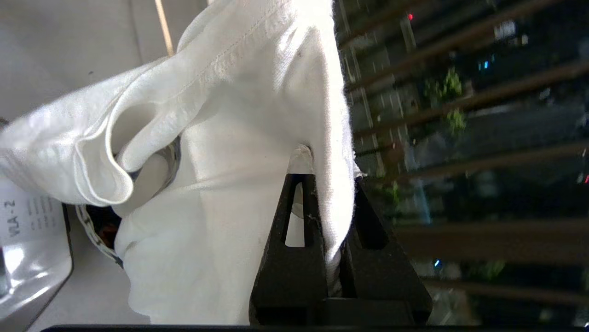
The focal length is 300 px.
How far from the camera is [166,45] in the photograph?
104.4 cm

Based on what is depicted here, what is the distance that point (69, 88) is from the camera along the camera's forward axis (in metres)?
0.827

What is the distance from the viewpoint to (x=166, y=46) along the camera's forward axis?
1.045 metres

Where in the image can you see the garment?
(239, 115)
